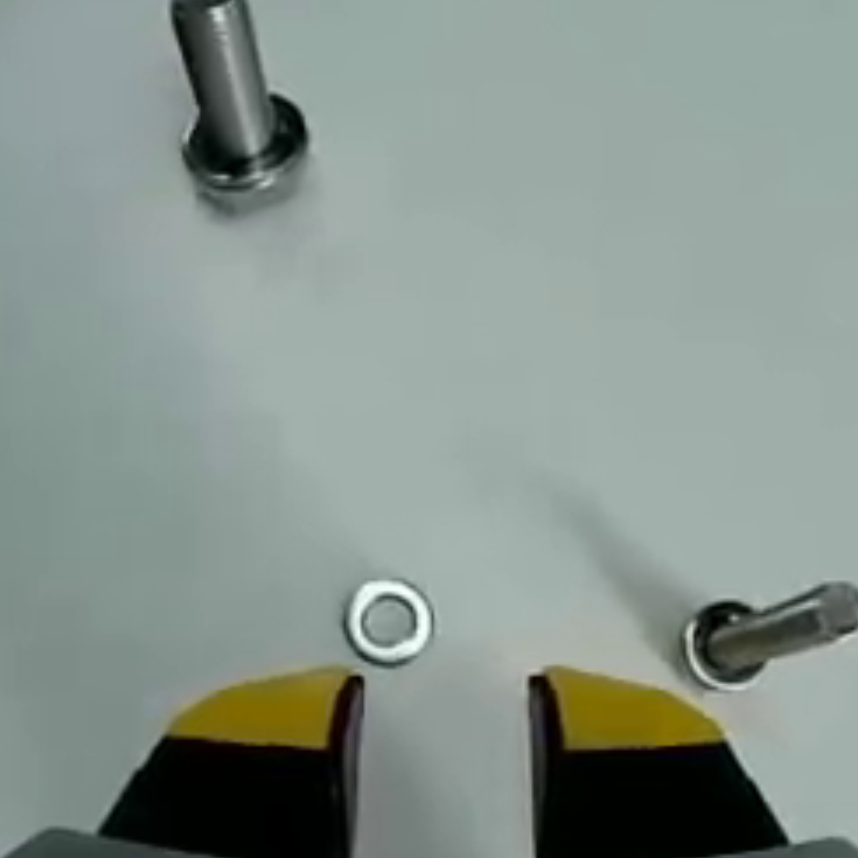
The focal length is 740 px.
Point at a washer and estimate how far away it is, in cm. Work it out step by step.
Location: (386, 625)
Opposite edges: (341, 623), (432, 623)
Size in the image = 432 - 341 = 91 px
Actual size ≈ 2.0 cm
Distance = focal length · actual size / size in the image = 740 · 2.0 / 91 = 16.3 cm
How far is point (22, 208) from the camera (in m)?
0.213
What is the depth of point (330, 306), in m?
0.192
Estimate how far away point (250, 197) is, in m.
0.202
